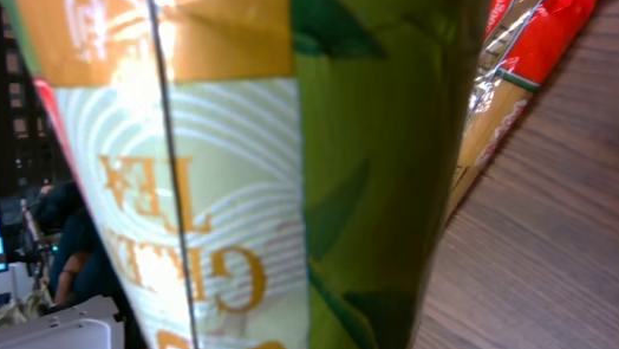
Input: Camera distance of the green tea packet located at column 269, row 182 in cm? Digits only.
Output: 5.3
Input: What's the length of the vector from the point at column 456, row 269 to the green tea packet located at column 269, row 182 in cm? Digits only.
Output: 29.5
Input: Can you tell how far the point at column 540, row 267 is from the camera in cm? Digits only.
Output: 26.3
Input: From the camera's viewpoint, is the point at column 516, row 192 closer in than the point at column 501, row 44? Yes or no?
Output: No.
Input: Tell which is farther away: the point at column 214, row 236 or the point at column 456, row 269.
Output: point at column 456, row 269
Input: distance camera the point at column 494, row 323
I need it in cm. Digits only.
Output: 29.0
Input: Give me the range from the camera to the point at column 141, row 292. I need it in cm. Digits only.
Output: 6.1
